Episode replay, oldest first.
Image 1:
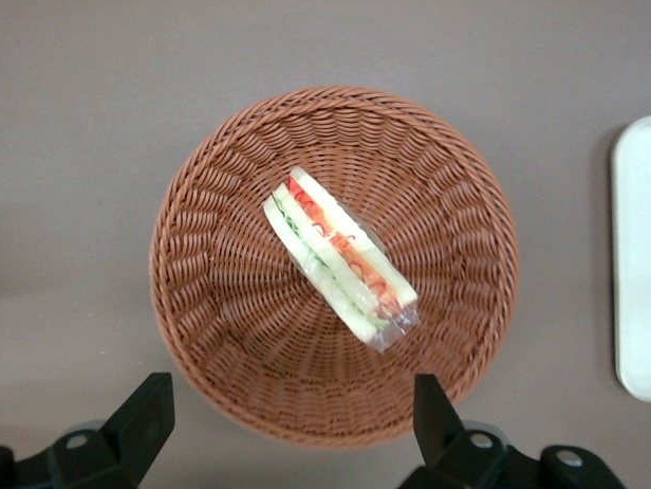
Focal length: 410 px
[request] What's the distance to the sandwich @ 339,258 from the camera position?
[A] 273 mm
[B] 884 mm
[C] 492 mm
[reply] A
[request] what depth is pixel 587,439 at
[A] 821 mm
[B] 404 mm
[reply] B
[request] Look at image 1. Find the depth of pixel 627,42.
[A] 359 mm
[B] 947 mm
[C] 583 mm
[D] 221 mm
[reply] A
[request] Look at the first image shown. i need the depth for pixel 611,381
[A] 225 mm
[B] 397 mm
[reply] B
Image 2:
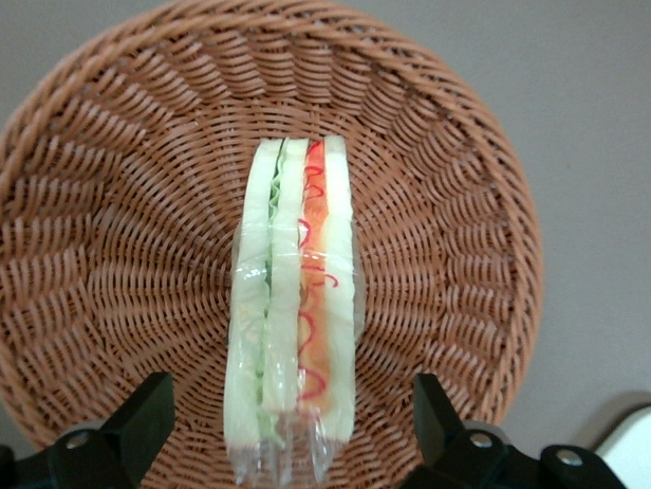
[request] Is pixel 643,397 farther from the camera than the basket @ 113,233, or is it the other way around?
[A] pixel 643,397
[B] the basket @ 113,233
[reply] A
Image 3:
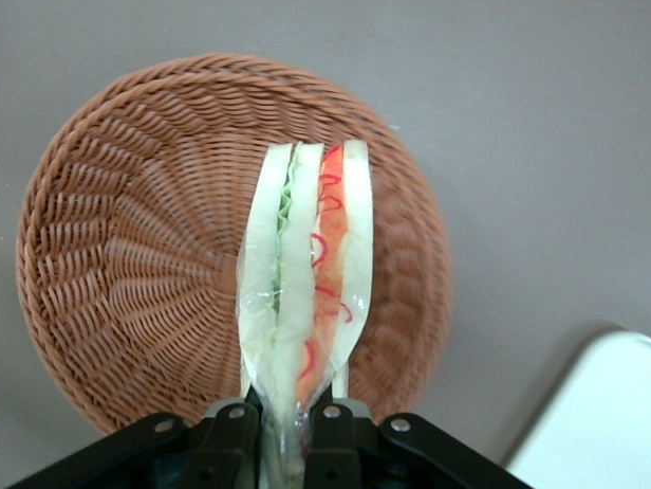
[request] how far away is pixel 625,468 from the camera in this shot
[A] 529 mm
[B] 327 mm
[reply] B
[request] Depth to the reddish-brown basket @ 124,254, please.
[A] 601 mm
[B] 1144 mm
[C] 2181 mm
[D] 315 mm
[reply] D
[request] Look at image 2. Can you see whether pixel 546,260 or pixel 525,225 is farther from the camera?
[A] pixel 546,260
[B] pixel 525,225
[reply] A
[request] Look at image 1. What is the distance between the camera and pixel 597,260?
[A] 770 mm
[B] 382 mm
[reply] B
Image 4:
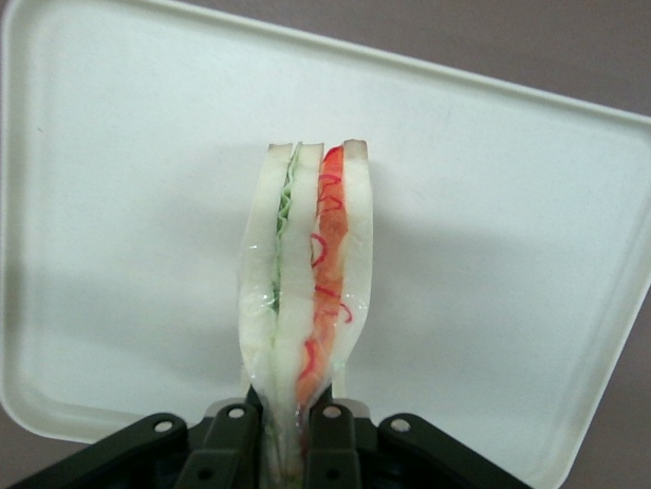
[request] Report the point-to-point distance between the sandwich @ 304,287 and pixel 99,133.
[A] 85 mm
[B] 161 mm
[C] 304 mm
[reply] B
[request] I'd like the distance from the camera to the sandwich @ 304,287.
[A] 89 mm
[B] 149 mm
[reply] B
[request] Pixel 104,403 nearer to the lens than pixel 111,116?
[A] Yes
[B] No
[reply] B
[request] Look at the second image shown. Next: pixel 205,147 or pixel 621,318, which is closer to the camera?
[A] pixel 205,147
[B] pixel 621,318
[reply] A
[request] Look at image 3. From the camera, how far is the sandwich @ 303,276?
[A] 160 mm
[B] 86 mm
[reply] A
